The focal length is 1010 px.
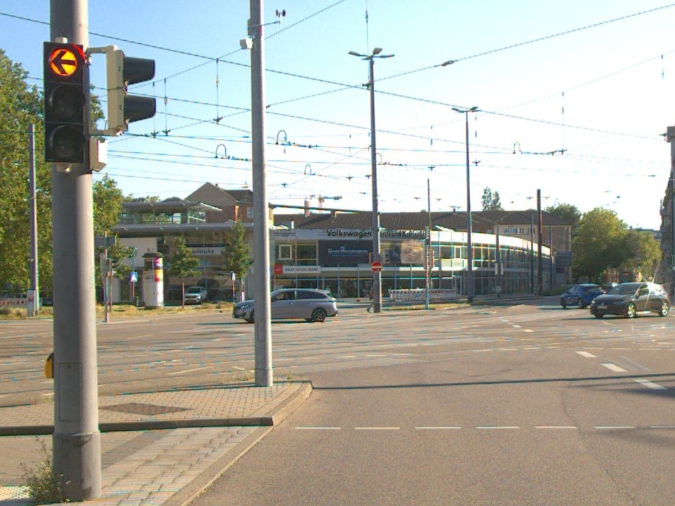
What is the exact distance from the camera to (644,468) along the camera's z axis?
28.7 ft

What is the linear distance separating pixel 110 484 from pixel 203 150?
72.7 ft

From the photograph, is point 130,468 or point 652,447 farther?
point 652,447

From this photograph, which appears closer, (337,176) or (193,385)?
(193,385)

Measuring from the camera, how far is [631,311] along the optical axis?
137 feet

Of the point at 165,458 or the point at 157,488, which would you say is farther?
the point at 165,458

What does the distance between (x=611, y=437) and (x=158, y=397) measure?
6.06m

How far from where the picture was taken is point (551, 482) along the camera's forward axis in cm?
806

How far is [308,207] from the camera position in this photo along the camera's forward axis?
189 feet

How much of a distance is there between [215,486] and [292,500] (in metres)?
0.80

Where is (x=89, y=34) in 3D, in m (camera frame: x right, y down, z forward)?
(-1.80, -1.52, 7.63)

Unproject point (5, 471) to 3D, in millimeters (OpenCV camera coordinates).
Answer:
(-2875, 1811, 9008)

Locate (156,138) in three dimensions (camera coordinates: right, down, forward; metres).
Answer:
(-4.79, -2.91, 27.62)

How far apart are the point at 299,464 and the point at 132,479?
1460mm

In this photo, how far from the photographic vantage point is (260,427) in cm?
1121

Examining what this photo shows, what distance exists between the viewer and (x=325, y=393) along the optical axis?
15013 mm

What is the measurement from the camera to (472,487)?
313 inches

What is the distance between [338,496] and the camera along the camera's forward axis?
7.78 metres

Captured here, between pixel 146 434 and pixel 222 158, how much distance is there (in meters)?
20.9

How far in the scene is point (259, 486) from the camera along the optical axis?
26.4 feet

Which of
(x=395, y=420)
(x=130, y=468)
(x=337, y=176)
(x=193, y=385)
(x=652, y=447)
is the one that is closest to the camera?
(x=130, y=468)

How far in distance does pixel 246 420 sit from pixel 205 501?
387 centimetres

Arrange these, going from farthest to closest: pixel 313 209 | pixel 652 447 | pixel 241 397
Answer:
1. pixel 313 209
2. pixel 241 397
3. pixel 652 447
